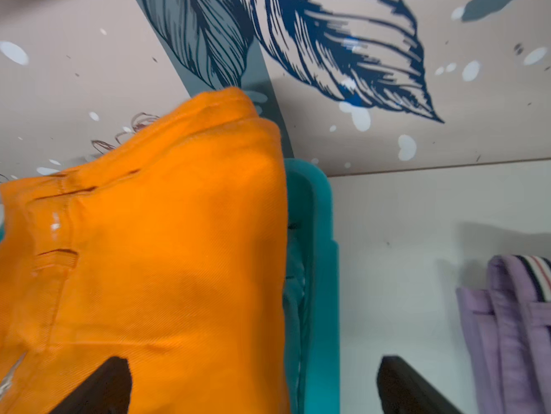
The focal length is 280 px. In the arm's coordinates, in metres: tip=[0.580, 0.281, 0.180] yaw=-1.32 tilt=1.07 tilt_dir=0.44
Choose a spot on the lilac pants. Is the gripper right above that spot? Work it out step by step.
Lilac pants: pixel (509, 373)
Spot straight below the gripper: (296, 385)
Error right in the picture: about 0.122 m
Error up in the picture: about 0.009 m
Picture right, in the arm's axes = (cos(yaw), sin(yaw)) = (cos(-1.32), sin(-1.32)) = (0.248, -0.969)
Picture up, in the arm's axes = (-sin(yaw), cos(yaw)) = (0.969, 0.248)
Move = error right * picture right + error up * picture up = 0.122 * (0.248, -0.969) + 0.009 * (0.969, 0.248) = (0.039, -0.116) m
Target = tip + move = (0.580, 0.281) + (0.039, -0.116) = (0.619, 0.165) m
Length of the move = sqrt(0.039^2 + (-0.116)^2) = 0.122 m
Lined up (within 0.02 m)? 0.122 >= 0.02, so no
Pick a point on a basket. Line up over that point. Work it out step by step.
Basket: pixel (318, 265)
Spot straight below the gripper: (296, 385)
Error right in the picture: about 0.021 m
Error up in the picture: about 0.061 m
Picture right, in the arm's axes = (cos(yaw), sin(yaw)) = (cos(-1.32), sin(-1.32)) = (0.248, -0.969)
Picture up, in the arm's axes = (-sin(yaw), cos(yaw)) = (0.969, 0.248)
Move = error right * picture right + error up * picture up = 0.021 * (0.248, -0.969) + 0.061 * (0.969, 0.248) = (0.064, -0.005) m
Target = tip + move = (0.580, 0.281) + (0.064, -0.005) = (0.644, 0.276) m
Length of the move = sqrt(0.064^2 + (-0.005)^2) = 0.064 m
Lined up before the move (within 0.02 m)? 0.064 >= 0.02, so no
